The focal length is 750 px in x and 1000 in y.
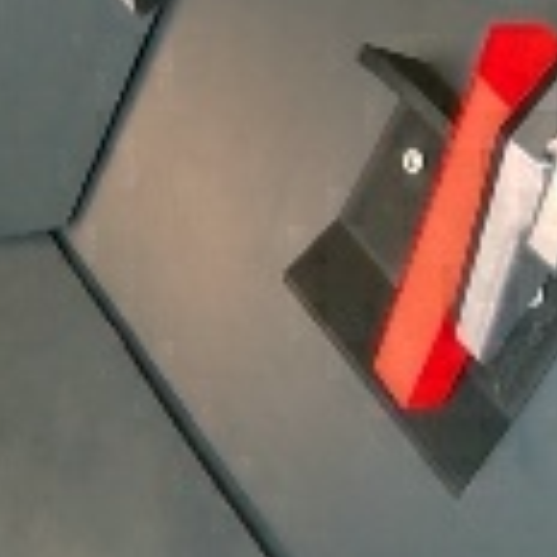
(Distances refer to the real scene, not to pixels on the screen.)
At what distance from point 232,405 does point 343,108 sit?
0.499 ft

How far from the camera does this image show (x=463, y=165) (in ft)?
0.877

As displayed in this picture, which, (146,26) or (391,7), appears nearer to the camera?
(391,7)

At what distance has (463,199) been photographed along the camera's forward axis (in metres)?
0.274

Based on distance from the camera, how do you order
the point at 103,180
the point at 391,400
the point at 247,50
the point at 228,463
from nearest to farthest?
the point at 391,400
the point at 247,50
the point at 228,463
the point at 103,180

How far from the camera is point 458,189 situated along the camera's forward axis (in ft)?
0.899

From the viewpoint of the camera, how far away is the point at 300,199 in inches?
16.66

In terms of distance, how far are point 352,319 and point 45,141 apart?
231mm

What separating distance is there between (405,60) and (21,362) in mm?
290

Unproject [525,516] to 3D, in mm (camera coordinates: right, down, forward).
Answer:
(123, 88, 373)

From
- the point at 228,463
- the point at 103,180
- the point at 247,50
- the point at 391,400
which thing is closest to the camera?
the point at 391,400

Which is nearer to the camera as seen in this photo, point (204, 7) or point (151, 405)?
point (204, 7)

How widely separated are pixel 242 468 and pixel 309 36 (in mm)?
197

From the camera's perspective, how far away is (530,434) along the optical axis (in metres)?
0.368

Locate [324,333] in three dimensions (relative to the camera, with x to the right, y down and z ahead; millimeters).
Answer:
(26, 23, 423)

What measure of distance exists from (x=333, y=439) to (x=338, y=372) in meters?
0.029

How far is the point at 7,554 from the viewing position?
444mm

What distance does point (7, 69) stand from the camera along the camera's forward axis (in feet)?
1.520

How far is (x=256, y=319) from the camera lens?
445 mm

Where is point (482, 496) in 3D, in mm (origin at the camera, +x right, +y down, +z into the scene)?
(104, 84, 383)

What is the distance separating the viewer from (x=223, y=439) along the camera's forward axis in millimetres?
465

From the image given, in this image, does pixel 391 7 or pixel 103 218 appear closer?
pixel 391 7

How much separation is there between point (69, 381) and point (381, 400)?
0.218 meters
